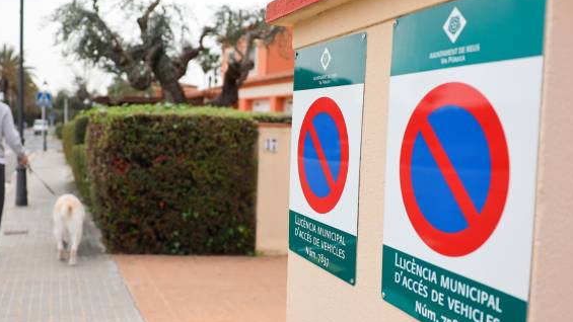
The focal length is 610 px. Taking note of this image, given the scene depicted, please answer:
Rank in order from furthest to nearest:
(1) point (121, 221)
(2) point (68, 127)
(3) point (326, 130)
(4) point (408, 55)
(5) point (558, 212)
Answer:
(2) point (68, 127) > (1) point (121, 221) > (3) point (326, 130) > (4) point (408, 55) > (5) point (558, 212)

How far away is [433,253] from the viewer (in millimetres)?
1742

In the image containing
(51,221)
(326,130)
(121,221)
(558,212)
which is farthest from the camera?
(51,221)

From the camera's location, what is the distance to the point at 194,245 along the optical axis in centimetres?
735

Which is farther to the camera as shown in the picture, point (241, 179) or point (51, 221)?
point (51, 221)

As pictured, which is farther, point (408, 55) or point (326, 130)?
point (326, 130)

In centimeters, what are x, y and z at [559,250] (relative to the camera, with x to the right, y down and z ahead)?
(62, 21, 142)

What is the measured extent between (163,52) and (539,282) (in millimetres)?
15821

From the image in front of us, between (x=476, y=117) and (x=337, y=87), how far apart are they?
0.82m

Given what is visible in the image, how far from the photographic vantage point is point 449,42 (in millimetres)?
1684

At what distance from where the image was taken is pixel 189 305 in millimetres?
5275

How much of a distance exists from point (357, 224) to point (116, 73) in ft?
53.2

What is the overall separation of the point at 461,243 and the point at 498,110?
369 millimetres

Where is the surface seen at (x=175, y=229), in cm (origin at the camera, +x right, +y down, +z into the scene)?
(-133, 82, 724)

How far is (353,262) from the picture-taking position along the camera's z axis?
2.18 metres

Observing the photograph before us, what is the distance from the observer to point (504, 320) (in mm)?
1480

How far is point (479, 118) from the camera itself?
1.56m

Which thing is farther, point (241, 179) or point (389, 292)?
point (241, 179)

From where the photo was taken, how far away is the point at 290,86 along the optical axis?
76.2 feet

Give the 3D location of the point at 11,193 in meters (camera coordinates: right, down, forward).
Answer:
(-6.15, 0.74, 13.30)

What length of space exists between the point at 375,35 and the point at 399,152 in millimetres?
443

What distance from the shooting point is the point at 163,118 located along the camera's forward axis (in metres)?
7.02

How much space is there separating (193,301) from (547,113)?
4.48 meters
